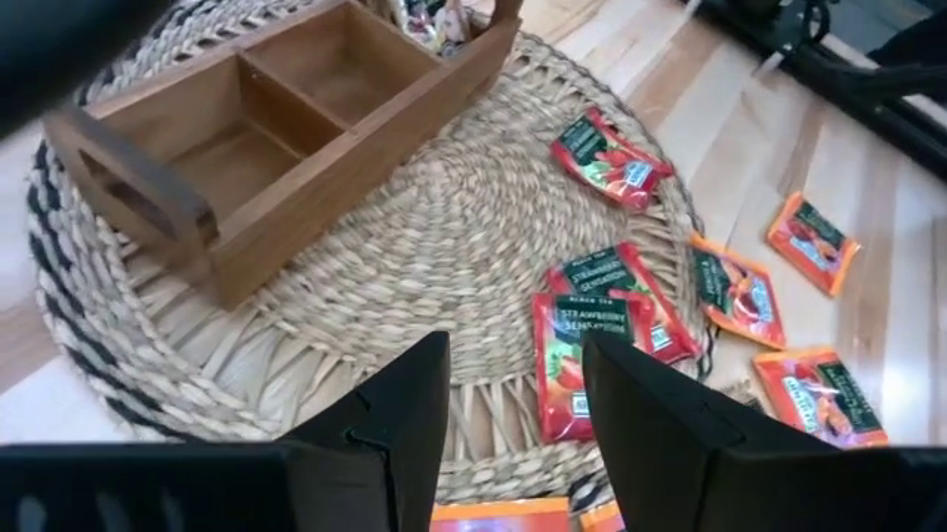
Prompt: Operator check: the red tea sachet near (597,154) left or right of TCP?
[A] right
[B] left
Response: [A] right

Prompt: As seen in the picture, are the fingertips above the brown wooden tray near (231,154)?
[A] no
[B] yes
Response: [A] no

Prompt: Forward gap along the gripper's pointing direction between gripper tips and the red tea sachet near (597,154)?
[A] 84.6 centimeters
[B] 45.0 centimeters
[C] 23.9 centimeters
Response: [C] 23.9 centimeters

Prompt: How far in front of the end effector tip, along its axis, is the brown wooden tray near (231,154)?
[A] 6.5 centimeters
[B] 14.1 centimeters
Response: [B] 14.1 centimeters

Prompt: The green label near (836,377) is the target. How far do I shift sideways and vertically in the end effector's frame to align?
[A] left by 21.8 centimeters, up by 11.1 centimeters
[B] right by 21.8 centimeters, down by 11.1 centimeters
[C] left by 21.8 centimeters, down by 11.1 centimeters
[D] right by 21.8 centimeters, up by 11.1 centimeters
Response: [B] right by 21.8 centimeters, down by 11.1 centimeters

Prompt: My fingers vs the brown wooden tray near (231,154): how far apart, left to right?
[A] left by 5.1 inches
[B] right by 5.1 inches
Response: [A] left by 5.1 inches

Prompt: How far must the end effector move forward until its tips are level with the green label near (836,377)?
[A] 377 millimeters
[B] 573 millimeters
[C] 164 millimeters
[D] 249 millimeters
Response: [C] 164 millimeters

